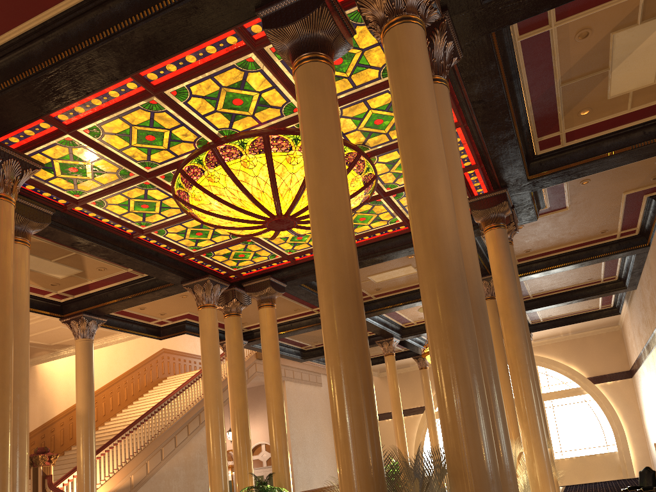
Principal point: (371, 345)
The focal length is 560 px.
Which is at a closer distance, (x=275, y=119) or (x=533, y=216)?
(x=275, y=119)

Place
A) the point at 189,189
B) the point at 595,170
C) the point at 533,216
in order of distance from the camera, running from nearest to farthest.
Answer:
the point at 189,189 < the point at 595,170 < the point at 533,216

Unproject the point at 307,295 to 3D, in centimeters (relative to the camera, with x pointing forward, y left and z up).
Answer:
(1258, 146, 113)

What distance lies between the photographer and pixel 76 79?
527cm

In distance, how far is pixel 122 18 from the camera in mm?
4797

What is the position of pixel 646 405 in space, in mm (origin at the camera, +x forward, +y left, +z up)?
(20287, -10019, -2207)

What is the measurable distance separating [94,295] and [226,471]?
473 centimetres

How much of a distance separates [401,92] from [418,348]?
57.5 feet

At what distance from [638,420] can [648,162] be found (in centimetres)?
1650

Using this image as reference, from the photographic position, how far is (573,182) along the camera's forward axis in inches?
376

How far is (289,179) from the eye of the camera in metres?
7.34

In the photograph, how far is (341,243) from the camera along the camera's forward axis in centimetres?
434

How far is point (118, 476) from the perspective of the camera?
13.5 meters

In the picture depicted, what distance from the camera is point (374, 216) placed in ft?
32.0

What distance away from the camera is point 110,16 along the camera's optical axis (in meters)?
4.84

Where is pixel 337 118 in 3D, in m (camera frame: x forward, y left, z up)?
(4.67, 0.31, 1.90)

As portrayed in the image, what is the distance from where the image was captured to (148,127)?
258 inches

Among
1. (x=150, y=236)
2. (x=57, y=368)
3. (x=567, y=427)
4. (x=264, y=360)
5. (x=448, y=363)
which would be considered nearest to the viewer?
(x=448, y=363)

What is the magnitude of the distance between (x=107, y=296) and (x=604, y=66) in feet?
32.0

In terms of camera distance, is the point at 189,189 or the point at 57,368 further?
the point at 57,368

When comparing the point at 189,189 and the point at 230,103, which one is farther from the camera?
the point at 189,189

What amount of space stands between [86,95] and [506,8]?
4299mm

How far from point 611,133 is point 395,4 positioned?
4.98 meters
